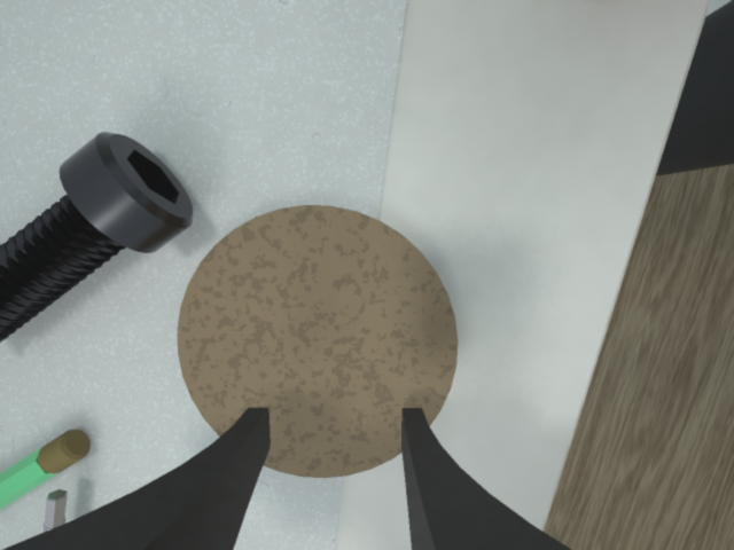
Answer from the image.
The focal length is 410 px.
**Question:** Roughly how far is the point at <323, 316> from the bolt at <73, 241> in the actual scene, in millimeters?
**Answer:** I'd say 69mm.

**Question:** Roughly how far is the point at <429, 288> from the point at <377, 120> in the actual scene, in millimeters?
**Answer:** I'd say 52mm.

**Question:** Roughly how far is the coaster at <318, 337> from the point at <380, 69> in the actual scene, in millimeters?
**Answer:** I'd say 82mm.

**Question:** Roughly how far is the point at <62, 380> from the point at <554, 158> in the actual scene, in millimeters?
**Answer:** I'd say 174mm.

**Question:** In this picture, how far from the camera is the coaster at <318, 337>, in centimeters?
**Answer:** Somewhere near 12.6cm.

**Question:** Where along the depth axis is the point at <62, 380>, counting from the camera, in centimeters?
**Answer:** The depth is 13.6cm.

